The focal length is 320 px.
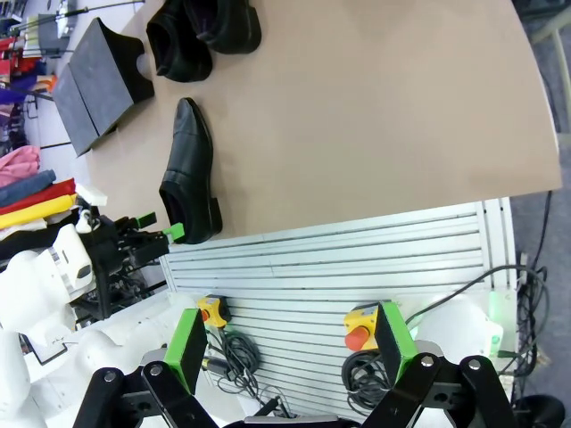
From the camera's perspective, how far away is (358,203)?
442 mm

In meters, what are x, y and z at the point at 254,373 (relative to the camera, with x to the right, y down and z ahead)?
(-0.096, 0.483, 0.943)

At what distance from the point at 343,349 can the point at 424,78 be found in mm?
599

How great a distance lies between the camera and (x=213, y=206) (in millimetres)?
597

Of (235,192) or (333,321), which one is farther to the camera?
(333,321)

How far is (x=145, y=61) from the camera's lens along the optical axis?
0.629m

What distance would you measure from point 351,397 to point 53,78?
5.818 meters

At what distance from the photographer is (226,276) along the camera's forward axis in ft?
2.907

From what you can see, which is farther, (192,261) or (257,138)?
(192,261)

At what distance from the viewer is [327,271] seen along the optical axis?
2.212ft

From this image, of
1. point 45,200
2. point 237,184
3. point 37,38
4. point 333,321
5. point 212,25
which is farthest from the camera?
point 37,38

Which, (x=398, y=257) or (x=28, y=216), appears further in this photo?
(x=28, y=216)

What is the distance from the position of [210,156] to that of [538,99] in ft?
1.726

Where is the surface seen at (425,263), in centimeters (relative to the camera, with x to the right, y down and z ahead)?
(25.1, 7.7, 54.0)

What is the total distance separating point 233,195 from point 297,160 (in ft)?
0.521

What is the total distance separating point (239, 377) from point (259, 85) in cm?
87.4

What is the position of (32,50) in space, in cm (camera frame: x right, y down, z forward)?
(-361.1, -243.5, 309.3)

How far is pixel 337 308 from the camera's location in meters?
0.685

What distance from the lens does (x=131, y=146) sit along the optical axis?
2.487ft

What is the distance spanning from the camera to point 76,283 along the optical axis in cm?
37.8

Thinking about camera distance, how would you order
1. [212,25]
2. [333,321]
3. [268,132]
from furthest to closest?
[333,321], [268,132], [212,25]

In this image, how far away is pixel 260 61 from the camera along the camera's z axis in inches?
18.45

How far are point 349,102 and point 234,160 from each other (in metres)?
0.237
